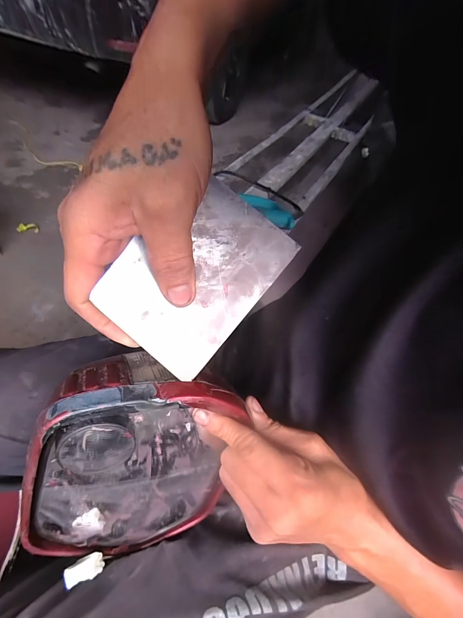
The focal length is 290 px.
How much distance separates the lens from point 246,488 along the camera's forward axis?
0.199 meters

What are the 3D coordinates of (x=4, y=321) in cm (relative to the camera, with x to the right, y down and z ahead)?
(-72.1, 4.5, 83.5)

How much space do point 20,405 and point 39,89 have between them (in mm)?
2425

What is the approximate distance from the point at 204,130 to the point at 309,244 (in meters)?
1.163

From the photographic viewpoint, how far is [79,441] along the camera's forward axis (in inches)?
6.85

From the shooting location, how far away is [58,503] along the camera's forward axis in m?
0.207

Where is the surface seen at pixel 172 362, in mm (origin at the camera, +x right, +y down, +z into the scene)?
(-42, 38, 192)

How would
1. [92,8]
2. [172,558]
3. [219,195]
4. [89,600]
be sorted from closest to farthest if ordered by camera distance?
[219,195]
[89,600]
[172,558]
[92,8]

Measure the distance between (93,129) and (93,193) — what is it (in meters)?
2.186

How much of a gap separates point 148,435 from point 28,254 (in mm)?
1183

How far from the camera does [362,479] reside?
0.225 meters

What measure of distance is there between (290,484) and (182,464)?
0.097 m

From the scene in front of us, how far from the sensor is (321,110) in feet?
5.009

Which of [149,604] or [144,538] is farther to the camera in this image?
[144,538]

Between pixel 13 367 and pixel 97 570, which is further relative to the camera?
pixel 13 367

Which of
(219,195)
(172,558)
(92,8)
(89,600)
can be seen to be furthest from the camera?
(92,8)

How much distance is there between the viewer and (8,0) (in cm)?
112.2

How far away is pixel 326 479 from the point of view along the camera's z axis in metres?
0.201

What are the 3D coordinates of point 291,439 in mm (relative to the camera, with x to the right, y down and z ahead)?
(46, 106, 230)

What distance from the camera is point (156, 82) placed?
0.458ft

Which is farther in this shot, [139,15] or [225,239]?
[139,15]

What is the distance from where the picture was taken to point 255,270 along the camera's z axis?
7.97 inches

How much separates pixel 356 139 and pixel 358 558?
3.866 feet
